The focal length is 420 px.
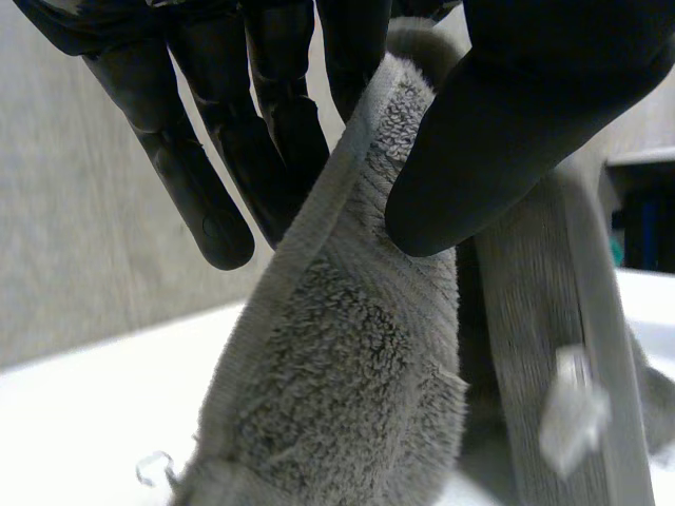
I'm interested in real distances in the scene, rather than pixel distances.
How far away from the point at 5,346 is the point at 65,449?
1.010ft

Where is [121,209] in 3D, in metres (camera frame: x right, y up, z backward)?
(-0.333, 0.073, -0.633)

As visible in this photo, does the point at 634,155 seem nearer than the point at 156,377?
No

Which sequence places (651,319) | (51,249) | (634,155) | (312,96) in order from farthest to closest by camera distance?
(634,155)
(312,96)
(51,249)
(651,319)

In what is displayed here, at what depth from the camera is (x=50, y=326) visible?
1.953ft

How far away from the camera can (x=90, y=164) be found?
60.2cm

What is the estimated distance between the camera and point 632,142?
5.329 feet

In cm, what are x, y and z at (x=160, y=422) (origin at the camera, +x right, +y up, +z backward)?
(-16.6, -15.5, -38.3)

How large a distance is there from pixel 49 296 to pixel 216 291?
0.809ft

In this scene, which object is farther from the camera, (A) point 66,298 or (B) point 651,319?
(A) point 66,298

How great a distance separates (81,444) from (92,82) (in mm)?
494

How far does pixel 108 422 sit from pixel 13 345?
294mm

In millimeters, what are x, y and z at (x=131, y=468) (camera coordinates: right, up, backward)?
(-164, -169, -326)

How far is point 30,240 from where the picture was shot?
0.570 metres

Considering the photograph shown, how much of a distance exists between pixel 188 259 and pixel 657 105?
1.962 metres

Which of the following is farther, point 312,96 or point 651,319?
point 312,96

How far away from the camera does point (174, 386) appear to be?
1.481 ft

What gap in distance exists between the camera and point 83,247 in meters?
0.609

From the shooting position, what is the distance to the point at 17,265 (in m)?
0.565

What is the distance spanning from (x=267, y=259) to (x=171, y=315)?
0.196 metres

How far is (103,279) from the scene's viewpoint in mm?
629

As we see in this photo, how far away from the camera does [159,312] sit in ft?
2.234

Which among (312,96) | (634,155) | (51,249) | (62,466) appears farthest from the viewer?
(634,155)
